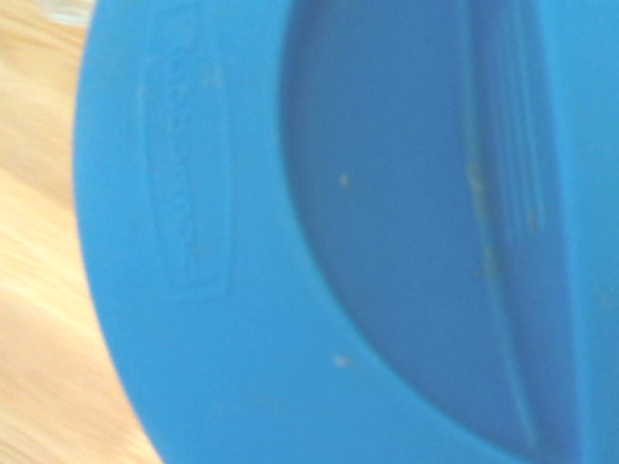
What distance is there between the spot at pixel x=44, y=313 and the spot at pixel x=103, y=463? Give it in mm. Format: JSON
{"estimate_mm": 85}
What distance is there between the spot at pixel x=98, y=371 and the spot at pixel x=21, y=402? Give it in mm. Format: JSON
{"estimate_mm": 42}
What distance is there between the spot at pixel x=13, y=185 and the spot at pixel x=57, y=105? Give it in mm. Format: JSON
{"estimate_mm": 49}
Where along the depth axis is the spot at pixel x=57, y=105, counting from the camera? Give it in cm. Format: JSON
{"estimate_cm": 41.0}
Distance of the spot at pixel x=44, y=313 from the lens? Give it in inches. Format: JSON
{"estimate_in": 15.6}
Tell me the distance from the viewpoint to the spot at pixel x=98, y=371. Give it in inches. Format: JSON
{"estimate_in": 15.6}
